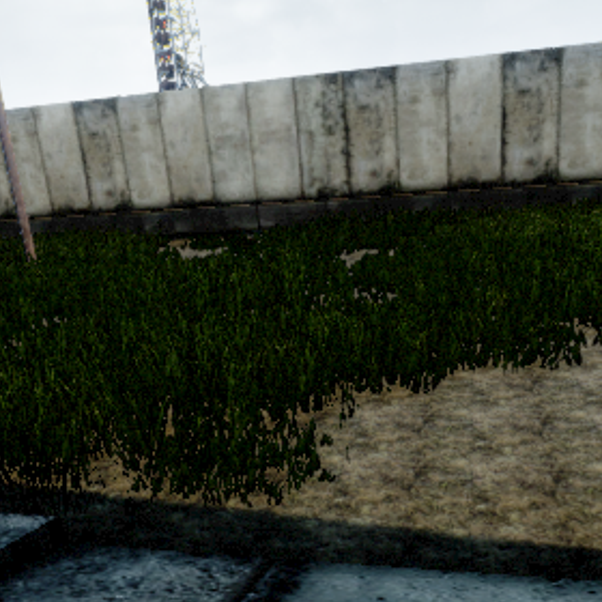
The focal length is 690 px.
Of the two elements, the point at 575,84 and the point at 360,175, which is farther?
the point at 360,175

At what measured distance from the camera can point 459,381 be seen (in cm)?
701

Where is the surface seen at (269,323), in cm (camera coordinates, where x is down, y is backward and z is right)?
(32, -900, -41)

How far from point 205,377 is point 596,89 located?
42.4 ft

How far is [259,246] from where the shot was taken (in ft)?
50.6

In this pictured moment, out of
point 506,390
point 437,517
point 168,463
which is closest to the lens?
point 437,517

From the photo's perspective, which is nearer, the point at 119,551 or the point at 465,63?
the point at 119,551

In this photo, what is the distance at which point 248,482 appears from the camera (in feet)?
16.7

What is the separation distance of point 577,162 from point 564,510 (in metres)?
13.5

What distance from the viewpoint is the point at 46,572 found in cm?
400

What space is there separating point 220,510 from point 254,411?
1.32 meters

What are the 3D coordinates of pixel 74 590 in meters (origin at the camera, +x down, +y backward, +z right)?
(1.63, -3.71, -1.27)

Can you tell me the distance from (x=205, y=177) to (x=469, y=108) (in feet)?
22.5

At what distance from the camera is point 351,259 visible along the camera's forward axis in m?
14.1

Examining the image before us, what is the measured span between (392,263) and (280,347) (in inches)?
196

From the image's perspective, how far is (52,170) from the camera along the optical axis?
1950 cm

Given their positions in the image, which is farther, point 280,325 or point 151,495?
point 280,325

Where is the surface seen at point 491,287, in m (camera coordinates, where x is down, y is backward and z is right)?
(-0.15, -9.25, 2.53)

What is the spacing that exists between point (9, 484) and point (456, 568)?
3.55m

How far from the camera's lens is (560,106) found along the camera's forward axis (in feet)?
53.2

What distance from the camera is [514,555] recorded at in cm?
410

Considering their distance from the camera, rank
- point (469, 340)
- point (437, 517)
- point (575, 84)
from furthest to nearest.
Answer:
point (575, 84) > point (469, 340) > point (437, 517)

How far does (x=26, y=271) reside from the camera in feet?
44.6
